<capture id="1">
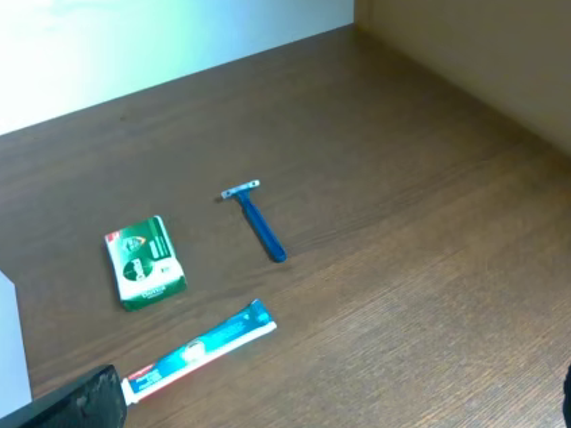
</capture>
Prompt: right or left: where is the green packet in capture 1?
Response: left

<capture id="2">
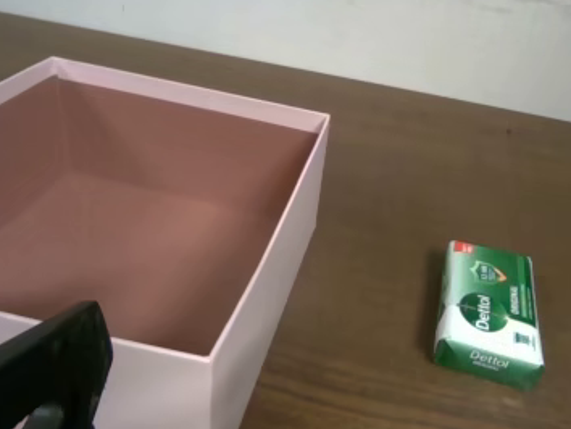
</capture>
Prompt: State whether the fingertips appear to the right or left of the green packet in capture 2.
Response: left

